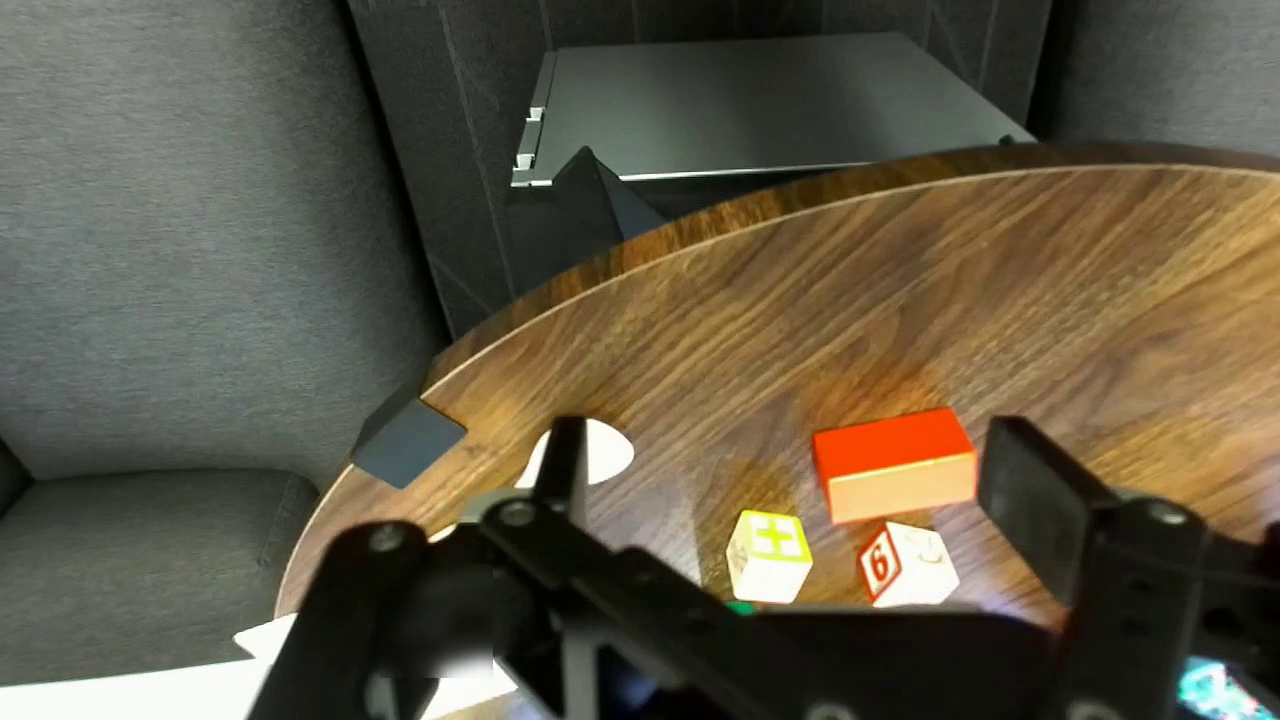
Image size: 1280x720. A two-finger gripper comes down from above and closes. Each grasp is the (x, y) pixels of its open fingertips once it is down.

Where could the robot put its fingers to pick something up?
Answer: [[814, 564], [985, 517]]

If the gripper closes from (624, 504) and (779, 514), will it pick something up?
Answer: No

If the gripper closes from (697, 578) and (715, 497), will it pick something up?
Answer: No

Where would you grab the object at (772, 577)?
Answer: [[704, 553], [824, 532]]

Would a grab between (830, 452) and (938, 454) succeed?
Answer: No

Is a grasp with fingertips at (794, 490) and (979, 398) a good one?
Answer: Yes

